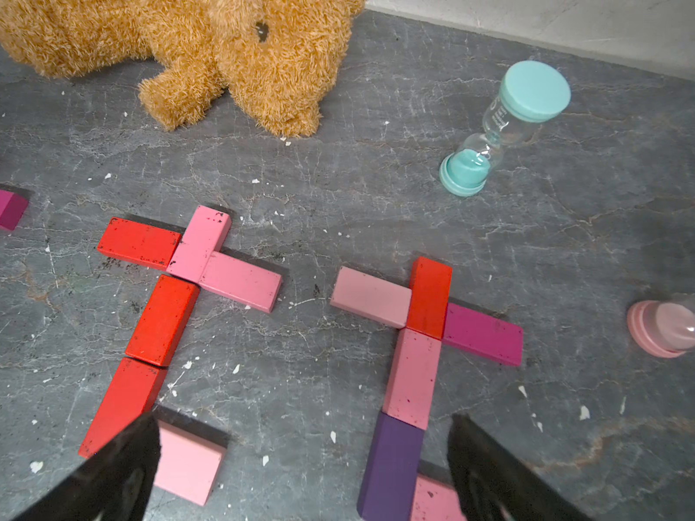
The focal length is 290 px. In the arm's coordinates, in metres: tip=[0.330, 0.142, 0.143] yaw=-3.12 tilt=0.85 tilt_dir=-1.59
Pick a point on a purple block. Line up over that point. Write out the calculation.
Purple block: at (388, 487)
Where the gripper would land: (301, 404)
Gap right in the picture ~ 0.058 m
Gap up in the picture ~ -0.045 m
Picture right, in the arm's axes = (cos(yaw), sin(yaw)) = (cos(-3.12), sin(-3.12)) = (-1.000, -0.022)
Picture up, in the arm's axes = (-sin(yaw), cos(yaw)) = (0.022, -1.000)
Move = gap right * picture right + gap up * picture up = 0.058 * (-1.000, -0.022) + (-0.045) * (0.022, -1.000) = (-0.059, 0.044) m
Goal = tip + move = (0.330, 0.142) + (-0.059, 0.044) = (0.271, 0.186) m
Distance to move = sqrt((-0.059)**2 + 0.044**2) = 0.074 m
Already lined up (within 0.02 m)? 0.074 >= 0.02, so no
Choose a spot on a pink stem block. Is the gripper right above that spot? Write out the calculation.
Pink stem block: at (234, 279)
Where the gripper would land: (301, 404)
Gap right in the picture ~ -0.055 m
Gap up in the picture ~ 0.085 m
Picture right, in the arm's axes = (cos(yaw), sin(yaw)) = (cos(-3.12), sin(-3.12)) = (-1.000, -0.022)
Picture up, in the arm's axes = (-sin(yaw), cos(yaw)) = (0.022, -1.000)
Move = gap right * picture right + gap up * picture up = -0.055 * (-1.000, -0.022) + 0.085 * (0.022, -1.000) = (0.057, -0.084) m
Goal = tip + move = (0.330, 0.142) + (0.057, -0.084) = (0.387, 0.058) m
Distance to move = sqrt(0.057**2 + (-0.084)**2) = 0.102 m
Lined up (within 0.02 m)? 0.102 >= 0.02, so no
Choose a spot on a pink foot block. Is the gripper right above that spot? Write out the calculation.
Pink foot block: at (376, 299)
Where the gripper would land: (301, 404)
Gap right in the picture ~ 0.058 m
Gap up in the picture ~ 0.072 m
Picture right, in the arm's axes = (cos(yaw), sin(yaw)) = (cos(-3.12), sin(-3.12)) = (-1.000, -0.022)
Picture up, in the arm's axes = (-sin(yaw), cos(yaw)) = (0.022, -1.000)
Move = gap right * picture right + gap up * picture up = 0.058 * (-1.000, -0.022) + 0.072 * (0.022, -1.000) = (-0.056, -0.073) m
Goal = tip + move = (0.330, 0.142) + (-0.056, -0.073) = (0.274, 0.069) m
Distance to move = sqrt((-0.056)**2 + (-0.073)**2) = 0.092 m
Lined up (within 0.02 m)? 0.092 >= 0.02, so no
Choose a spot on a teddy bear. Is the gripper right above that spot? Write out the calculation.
Teddy bear: at (266, 49)
Where the gripper would land: (301, 404)
Gap right in the picture ~ -0.034 m
Gap up in the picture ~ 0.244 m
Picture right, in the arm's axes = (cos(yaw), sin(yaw)) = (cos(-3.12), sin(-3.12)) = (-1.000, -0.022)
Picture up, in the arm's axes = (-sin(yaw), cos(yaw)) = (0.022, -1.000)
Move = gap right * picture right + gap up * picture up = -0.034 * (-1.000, -0.022) + 0.244 * (0.022, -1.000) = (0.039, -0.243) m
Goal = tip + move = (0.330, 0.142) + (0.039, -0.243) = (0.369, -0.101) m
Distance to move = sqrt(0.039**2 + (-0.243)**2) = 0.246 m
Lined up (within 0.02 m)? 0.246 >= 0.02, so no
